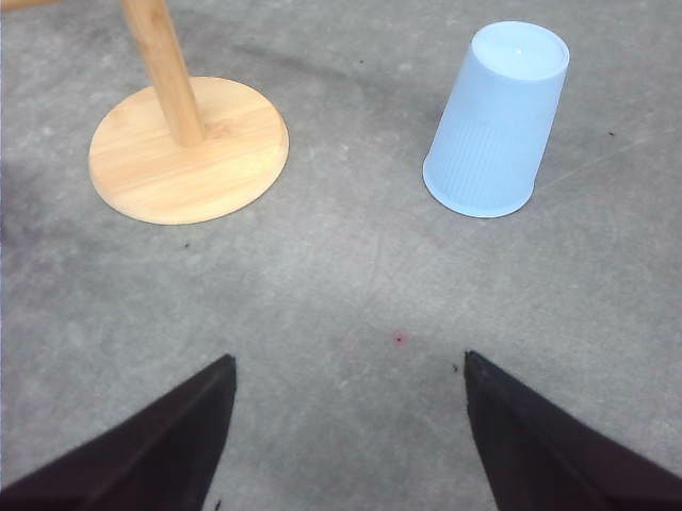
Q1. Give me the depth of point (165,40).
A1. 29.3 cm.

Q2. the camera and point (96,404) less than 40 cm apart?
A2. Yep.

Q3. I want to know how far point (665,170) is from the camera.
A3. 37.9 cm.

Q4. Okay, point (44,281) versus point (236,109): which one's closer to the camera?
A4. Point (44,281).

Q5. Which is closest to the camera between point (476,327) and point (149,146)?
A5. Point (476,327).

